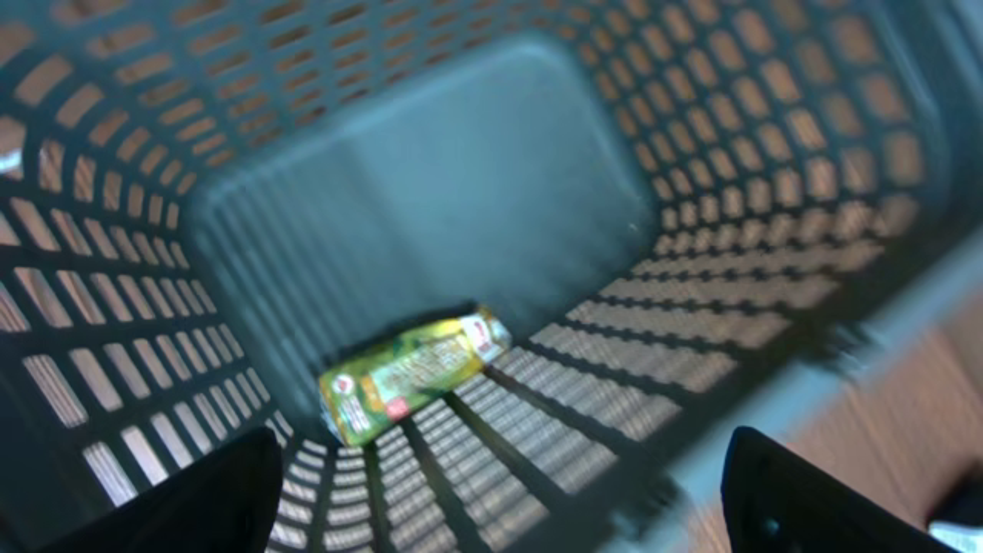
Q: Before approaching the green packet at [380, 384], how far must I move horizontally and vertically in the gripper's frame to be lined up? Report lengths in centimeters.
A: Go 7.7 centimeters to the left and 14.0 centimeters down.
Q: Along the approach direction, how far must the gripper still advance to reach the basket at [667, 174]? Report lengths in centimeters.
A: 35.1 centimeters or so.
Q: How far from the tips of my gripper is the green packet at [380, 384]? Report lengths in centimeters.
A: I estimate 25.5 centimeters.
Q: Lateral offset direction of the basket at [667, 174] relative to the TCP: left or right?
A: Pretty sure it's right.
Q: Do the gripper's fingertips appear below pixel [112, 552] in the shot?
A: No.
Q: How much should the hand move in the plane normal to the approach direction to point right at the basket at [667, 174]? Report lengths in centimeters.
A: In the gripper frame, pointing the fingers straight at the basket at [667, 174] calls for a shift of 14.8 centimeters to the right and 3.5 centimeters down.
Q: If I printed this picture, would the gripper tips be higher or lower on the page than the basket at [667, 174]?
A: The gripper tips are lower in the picture.
